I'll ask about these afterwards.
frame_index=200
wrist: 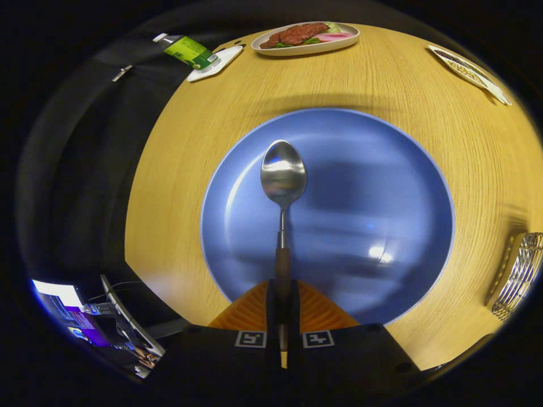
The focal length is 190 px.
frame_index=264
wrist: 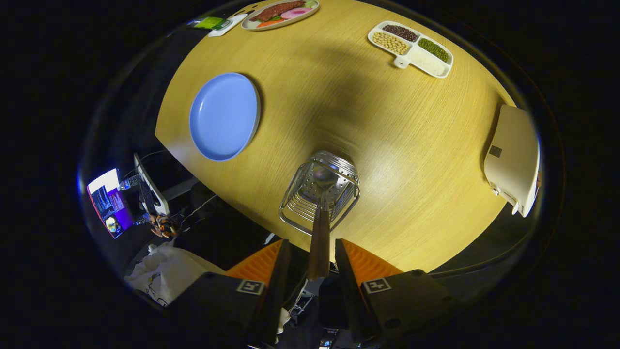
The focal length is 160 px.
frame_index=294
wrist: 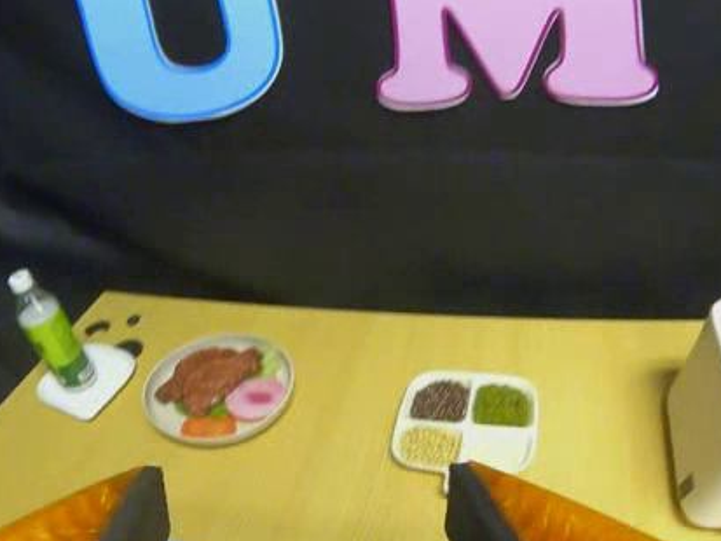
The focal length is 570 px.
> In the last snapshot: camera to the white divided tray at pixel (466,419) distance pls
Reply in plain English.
About 62 centimeters.
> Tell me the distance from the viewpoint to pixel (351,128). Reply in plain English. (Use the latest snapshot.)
72 centimeters, roughly.
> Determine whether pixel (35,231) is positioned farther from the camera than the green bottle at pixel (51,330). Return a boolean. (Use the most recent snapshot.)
true
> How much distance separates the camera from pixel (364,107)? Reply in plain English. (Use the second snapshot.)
The camera is 21 centimeters from pixel (364,107).
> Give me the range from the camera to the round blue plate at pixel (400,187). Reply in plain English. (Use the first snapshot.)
About 11 centimeters from the camera.
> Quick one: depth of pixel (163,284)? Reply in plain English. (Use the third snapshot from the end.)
It's 23 centimeters away.
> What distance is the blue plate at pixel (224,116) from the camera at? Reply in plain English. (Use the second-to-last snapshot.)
26 centimeters, roughly.
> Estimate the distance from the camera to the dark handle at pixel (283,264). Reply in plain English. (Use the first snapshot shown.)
Roughly 13 centimeters from the viewpoint.
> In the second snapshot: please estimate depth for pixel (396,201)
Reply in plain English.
Estimated at 25 centimeters.
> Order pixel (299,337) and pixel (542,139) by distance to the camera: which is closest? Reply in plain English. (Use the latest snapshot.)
Closer: pixel (542,139)
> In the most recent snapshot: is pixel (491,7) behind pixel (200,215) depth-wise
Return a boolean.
false
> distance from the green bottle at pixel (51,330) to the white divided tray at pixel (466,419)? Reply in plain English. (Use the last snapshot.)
roughly 54 centimeters
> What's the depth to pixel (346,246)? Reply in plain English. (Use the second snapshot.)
12 centimeters.
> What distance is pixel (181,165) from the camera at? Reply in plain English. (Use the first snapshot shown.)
Estimated at 24 centimeters.
